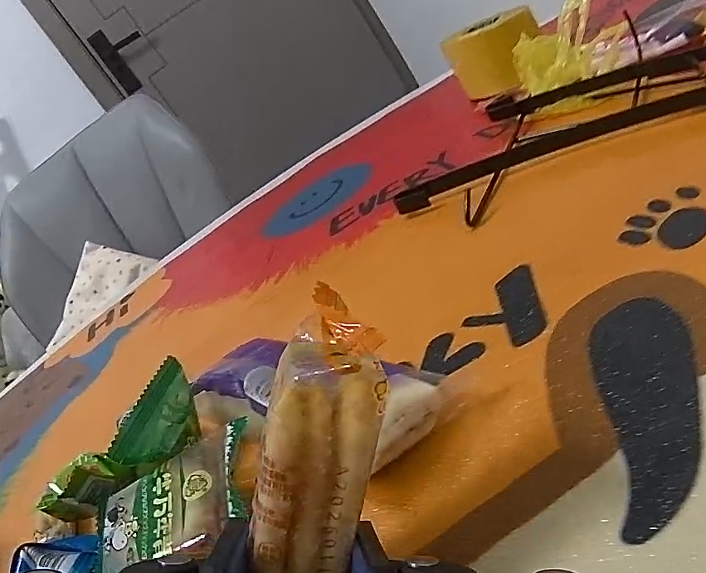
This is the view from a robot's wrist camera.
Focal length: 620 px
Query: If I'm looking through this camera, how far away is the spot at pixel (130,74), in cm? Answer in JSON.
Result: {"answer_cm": 177.9}
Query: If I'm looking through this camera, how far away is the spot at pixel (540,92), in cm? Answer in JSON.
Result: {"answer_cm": 37.1}
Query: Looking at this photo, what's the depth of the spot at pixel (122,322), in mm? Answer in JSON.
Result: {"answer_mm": 506}
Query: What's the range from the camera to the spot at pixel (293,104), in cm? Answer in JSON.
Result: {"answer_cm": 195.8}
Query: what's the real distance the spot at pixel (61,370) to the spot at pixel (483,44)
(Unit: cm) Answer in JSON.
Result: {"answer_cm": 43.7}
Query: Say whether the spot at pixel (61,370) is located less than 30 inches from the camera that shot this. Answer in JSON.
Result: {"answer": true}
